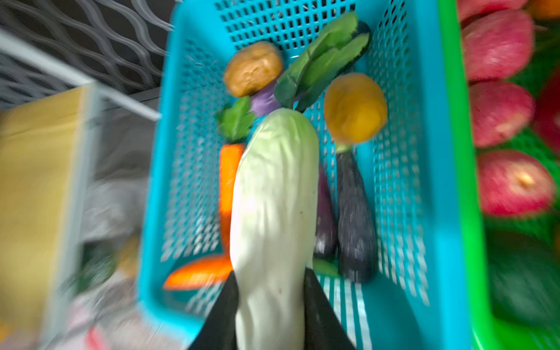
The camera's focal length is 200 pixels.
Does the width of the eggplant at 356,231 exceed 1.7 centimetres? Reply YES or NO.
YES
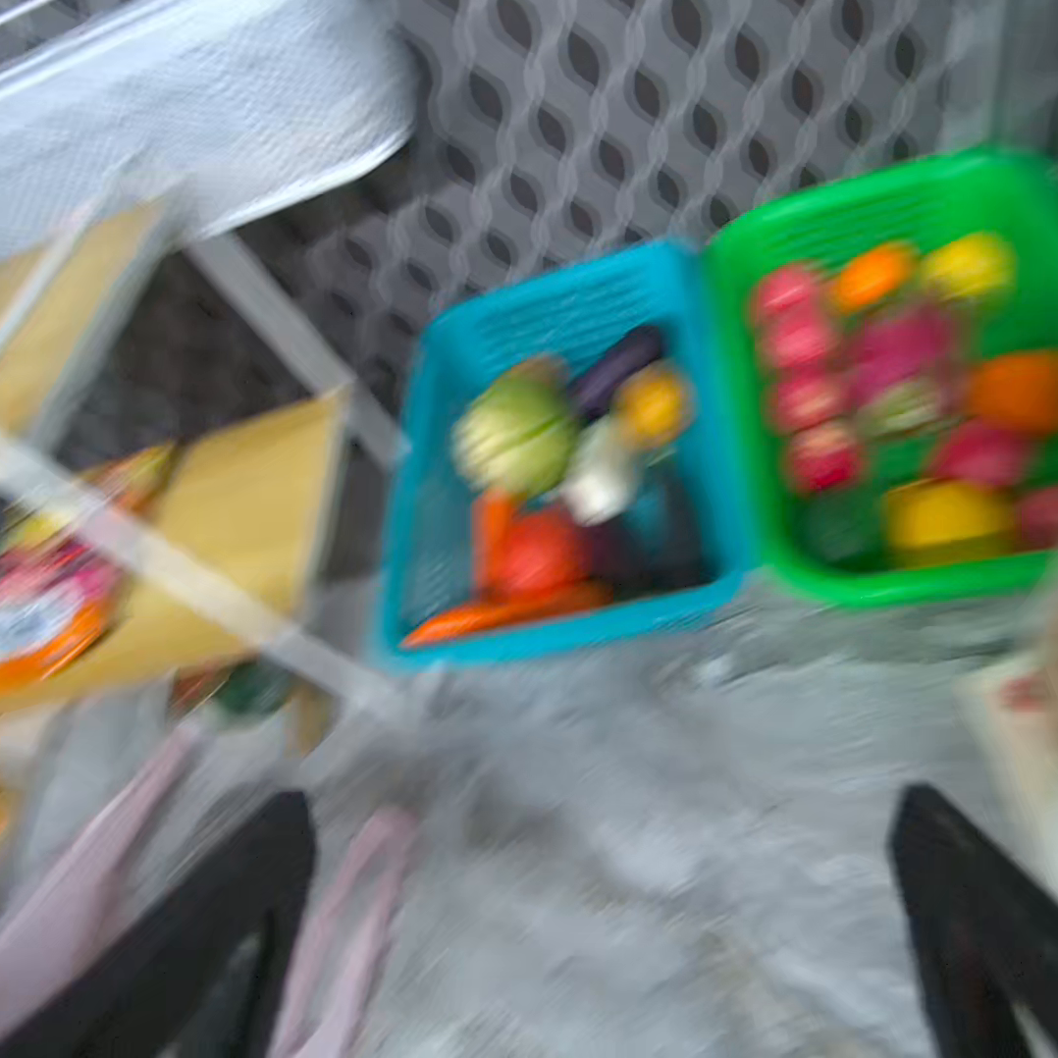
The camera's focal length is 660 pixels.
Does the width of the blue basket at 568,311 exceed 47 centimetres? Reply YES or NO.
NO
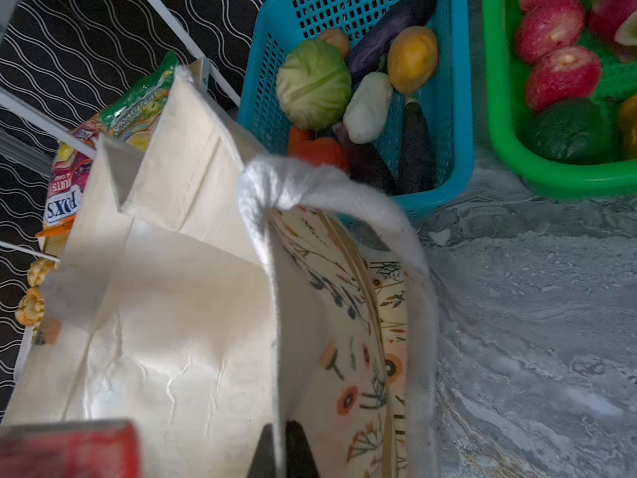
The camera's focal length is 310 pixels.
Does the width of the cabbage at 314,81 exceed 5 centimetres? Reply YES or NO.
YES
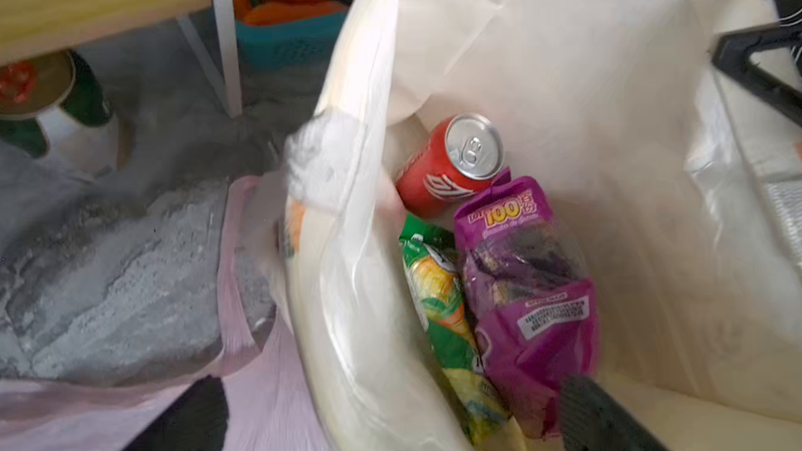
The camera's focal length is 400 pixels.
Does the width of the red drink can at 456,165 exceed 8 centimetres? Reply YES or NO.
NO
